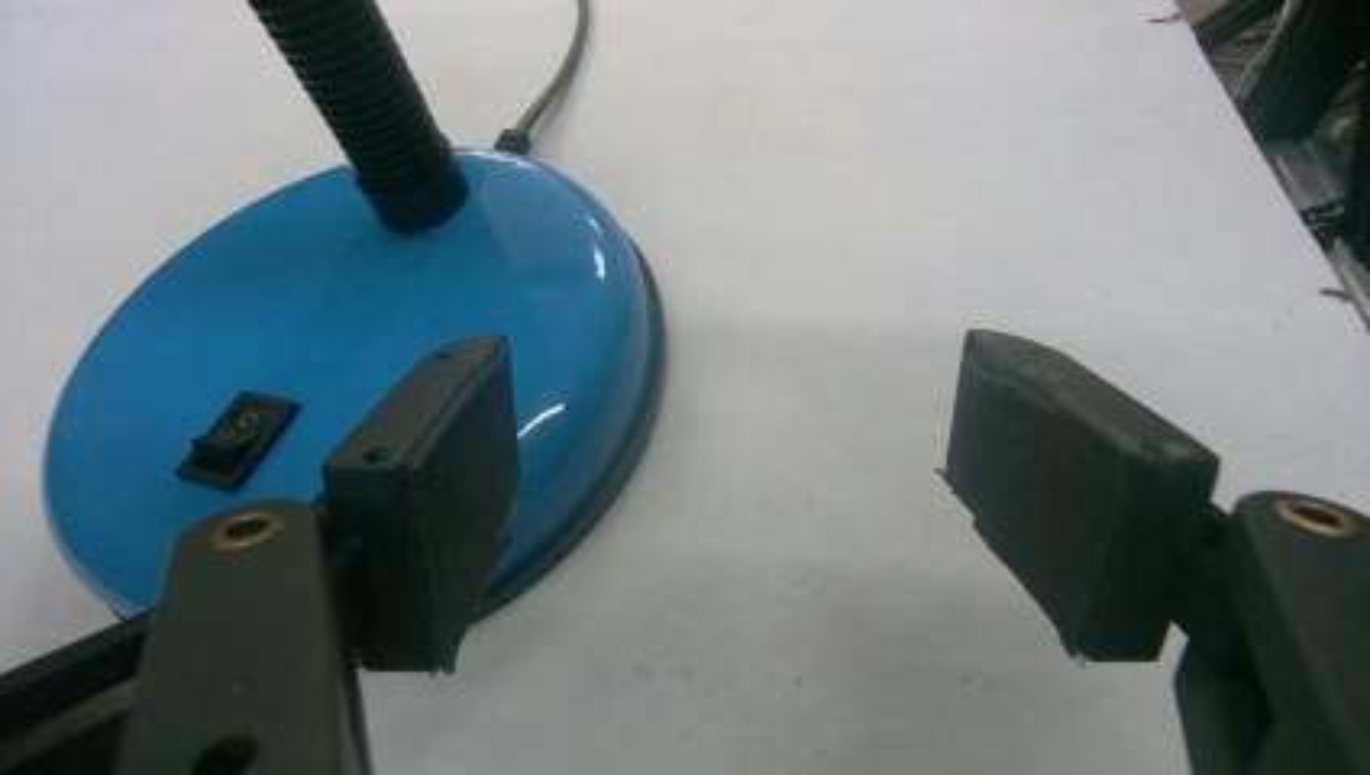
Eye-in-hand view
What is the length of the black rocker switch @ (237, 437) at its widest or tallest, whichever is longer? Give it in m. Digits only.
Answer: 0.020
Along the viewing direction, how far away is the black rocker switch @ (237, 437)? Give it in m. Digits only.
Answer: 0.137
